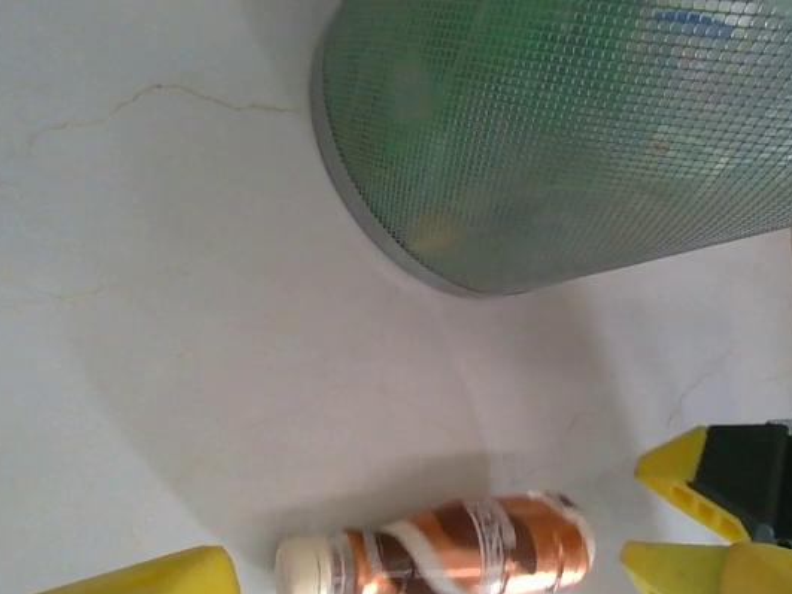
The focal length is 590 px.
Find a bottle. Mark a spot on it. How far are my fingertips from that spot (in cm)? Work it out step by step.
Where the fingertips would meet: pixel (477, 575), depth ≈ 9.4 cm
Bottle: pixel (491, 551), depth ≈ 28.9 cm
Ahead = object depth - fingertip depth = 28.9 - 9.4 = 19.5 cm
Right of the fingertips ≈ 1.0 cm
Down from the fingertips ≈ 6.1 cm
Total distance = √(ahead² + right² + down²) = √(19.5² + 1.0² + 6.1²) = 20.5 cm
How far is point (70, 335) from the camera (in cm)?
24.0
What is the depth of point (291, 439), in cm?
29.2
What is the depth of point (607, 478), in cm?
43.8
